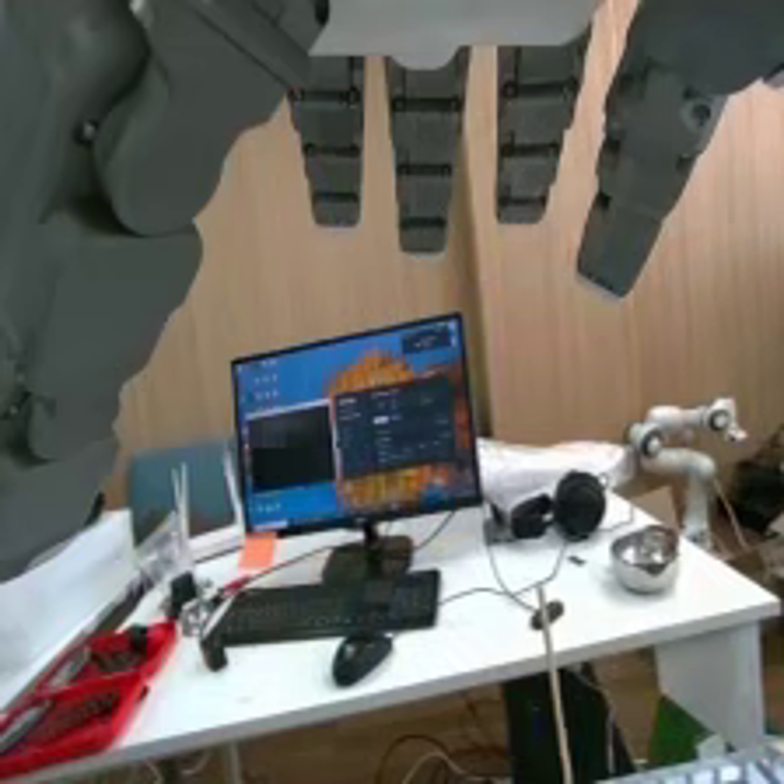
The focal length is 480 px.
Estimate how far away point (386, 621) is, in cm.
85.5
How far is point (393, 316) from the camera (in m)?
2.78
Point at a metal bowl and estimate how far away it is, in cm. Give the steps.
Pixel: (642, 561)
Edges: (614, 560), (677, 560)
Apparent span = 677 - 614 = 63 px
Actual span ~ 10.3 cm
Depth = focal length * actual span / apparent span = 480 * 10.3 / 63 = 78.5 cm
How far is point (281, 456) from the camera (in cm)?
111.4
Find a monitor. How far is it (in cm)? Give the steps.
Pixel: (376, 425)
Edges: (239, 442), (472, 413)
Apparent span = sqrt((472 - 239)**2 + (442 - 413)**2) = 235 px
Actual span ~ 54.2 cm
Depth = focal length * actual span / apparent span = 480 * 54.2 / 235 = 110.7 cm
